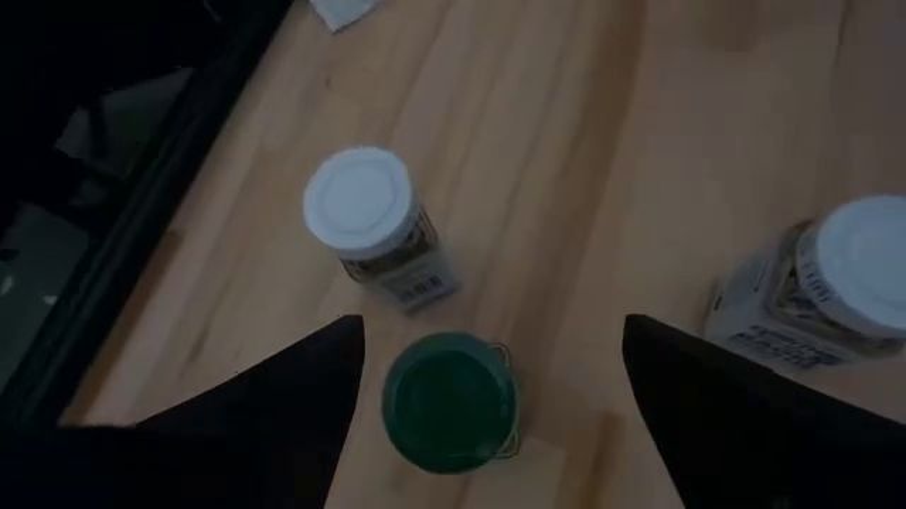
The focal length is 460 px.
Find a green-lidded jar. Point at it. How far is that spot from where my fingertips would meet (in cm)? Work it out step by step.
Where the fingertips would meet: at (498, 339), depth ≈ 11.0 cm
Green-lidded jar: at (450, 399), depth ≈ 14.6 cm
Forward = object depth - fingertip depth = 14.6 - 11.0 = 3.6 cm
Right of the fingertips ≈ -1.2 cm
Down from the fingertips ≈ 2.6 cm
Distance = sqrt(forward^2 + right^2 + down^2) = sqrt(3.6^2 + (-1.2)^2 + 2.6^2) = 4.6 cm
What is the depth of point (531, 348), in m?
0.253
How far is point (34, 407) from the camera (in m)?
0.275
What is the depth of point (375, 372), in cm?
26.2
